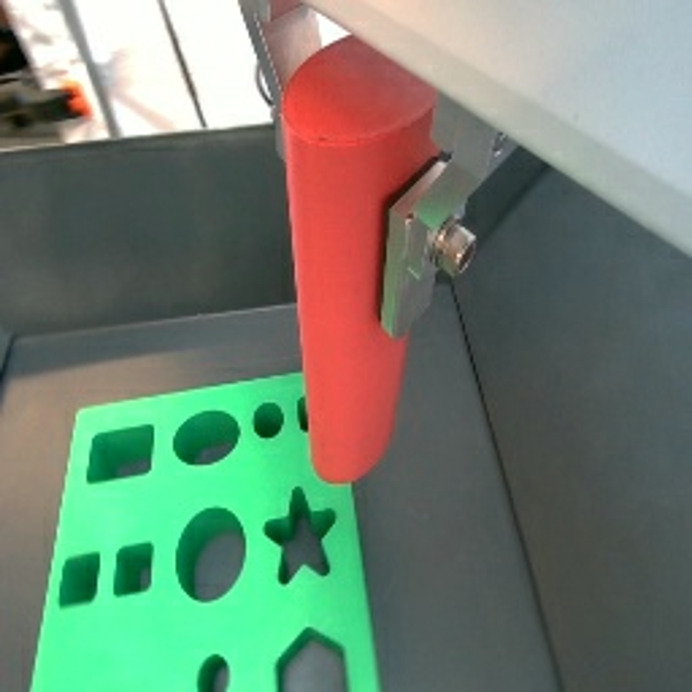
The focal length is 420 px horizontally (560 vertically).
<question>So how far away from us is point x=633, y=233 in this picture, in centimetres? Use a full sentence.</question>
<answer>The distance from the camera to point x=633, y=233 is 35.0 centimetres.</answer>
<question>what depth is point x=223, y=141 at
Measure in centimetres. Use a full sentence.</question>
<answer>The z-distance from the camera to point x=223, y=141 is 38.9 centimetres.</answer>
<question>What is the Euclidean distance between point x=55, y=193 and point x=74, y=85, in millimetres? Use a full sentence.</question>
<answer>The distance separating point x=55, y=193 and point x=74, y=85 is roughly 78 millimetres.</answer>
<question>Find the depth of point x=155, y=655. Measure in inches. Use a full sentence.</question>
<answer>From the viewpoint of this photo, point x=155, y=655 is 11.3 inches away.</answer>
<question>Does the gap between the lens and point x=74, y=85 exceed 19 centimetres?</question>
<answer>yes</answer>
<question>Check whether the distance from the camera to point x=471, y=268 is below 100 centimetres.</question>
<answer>yes</answer>
